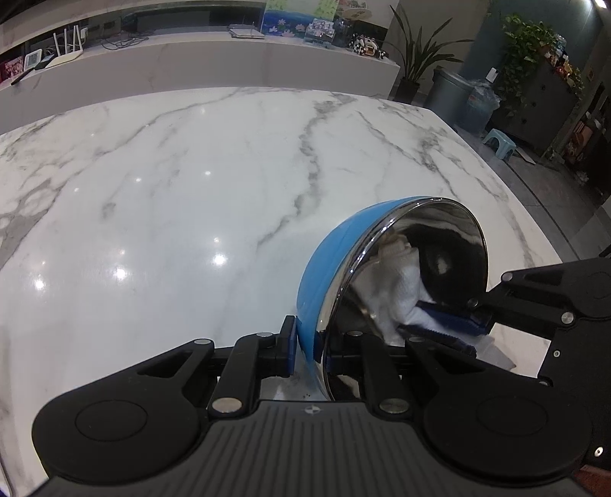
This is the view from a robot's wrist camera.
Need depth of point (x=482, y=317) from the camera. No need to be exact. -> 0.14m
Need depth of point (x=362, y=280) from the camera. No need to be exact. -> 0.16m
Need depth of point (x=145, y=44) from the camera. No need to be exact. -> 0.83m
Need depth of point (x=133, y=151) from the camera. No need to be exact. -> 0.26m
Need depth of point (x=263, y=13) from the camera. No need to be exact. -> 1.04m
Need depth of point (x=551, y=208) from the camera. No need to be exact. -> 1.53m
